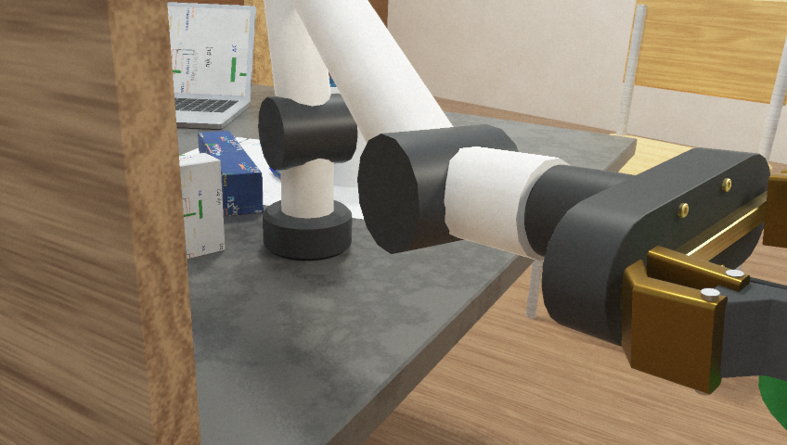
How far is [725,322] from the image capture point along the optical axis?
0.572ft

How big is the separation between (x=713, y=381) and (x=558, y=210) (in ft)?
0.330

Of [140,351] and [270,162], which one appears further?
[270,162]

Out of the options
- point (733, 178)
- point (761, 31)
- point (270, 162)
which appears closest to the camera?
point (733, 178)

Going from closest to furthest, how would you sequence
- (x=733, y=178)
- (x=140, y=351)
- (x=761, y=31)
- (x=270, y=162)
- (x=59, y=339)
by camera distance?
(x=140, y=351) → (x=59, y=339) → (x=733, y=178) → (x=270, y=162) → (x=761, y=31)

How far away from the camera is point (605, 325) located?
0.677 ft

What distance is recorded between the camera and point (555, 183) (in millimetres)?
269

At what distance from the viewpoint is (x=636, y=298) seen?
0.183 metres

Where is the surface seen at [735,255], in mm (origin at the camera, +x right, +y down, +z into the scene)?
(141, 14, 265)

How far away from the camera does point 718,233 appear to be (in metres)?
0.236

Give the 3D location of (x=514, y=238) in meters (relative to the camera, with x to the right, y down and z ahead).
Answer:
(0.053, 0.007, 0.281)

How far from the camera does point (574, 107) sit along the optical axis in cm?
435.9

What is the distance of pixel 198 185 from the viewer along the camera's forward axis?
539mm

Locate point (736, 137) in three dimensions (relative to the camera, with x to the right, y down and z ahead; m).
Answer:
(1.968, -0.487, 3.699)

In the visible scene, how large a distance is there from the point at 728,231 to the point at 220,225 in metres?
0.426

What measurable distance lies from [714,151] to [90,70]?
23.5cm

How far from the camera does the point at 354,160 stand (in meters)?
0.750

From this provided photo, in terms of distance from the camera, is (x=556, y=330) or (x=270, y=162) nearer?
(x=270, y=162)

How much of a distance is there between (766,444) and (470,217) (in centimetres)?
132.5

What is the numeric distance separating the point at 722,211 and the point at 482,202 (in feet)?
0.316

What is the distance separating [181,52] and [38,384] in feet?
3.499

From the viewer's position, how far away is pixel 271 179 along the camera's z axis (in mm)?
781

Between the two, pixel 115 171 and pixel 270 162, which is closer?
pixel 115 171
